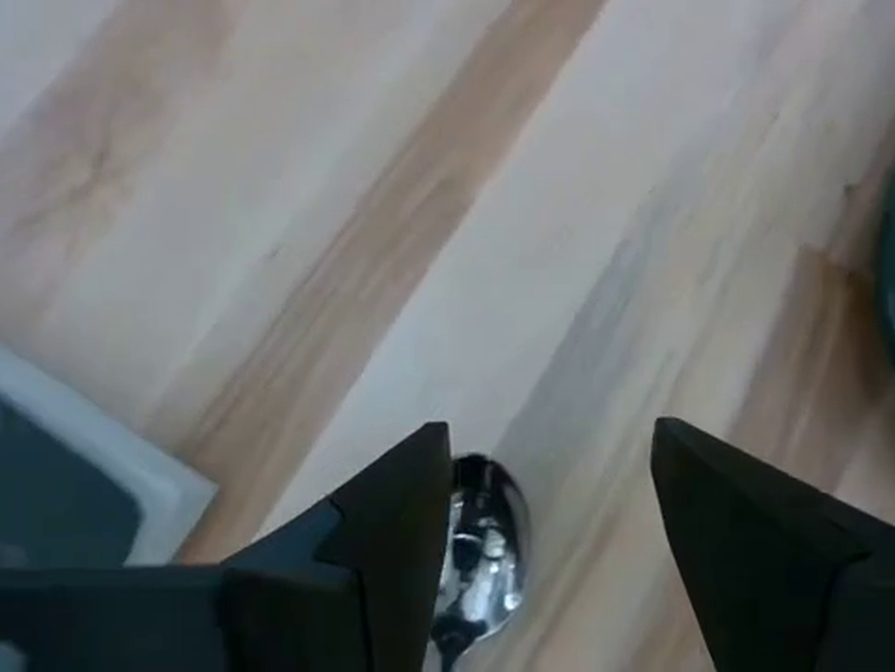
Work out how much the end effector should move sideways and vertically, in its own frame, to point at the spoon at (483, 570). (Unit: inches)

Go 0.5 in left and 1.9 in down.

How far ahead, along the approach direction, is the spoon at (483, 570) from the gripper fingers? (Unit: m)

Estimated 0.025 m.

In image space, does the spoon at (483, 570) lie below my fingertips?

Yes.

